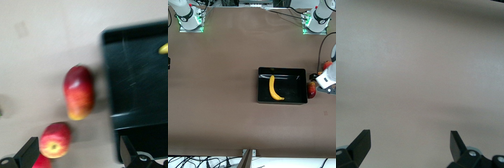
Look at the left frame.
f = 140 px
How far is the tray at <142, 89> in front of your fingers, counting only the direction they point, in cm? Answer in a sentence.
Only counting the approach direction, the tray at <142, 89> is forward of the fingertip plane by 16.2 cm.
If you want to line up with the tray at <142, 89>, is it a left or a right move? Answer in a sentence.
With the gripper as reference, the tray at <142, 89> sits to the right.
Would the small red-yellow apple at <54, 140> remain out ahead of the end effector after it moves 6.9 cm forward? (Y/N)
Y.
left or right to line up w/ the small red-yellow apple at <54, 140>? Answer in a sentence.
The small red-yellow apple at <54, 140> lies to the gripper's left.
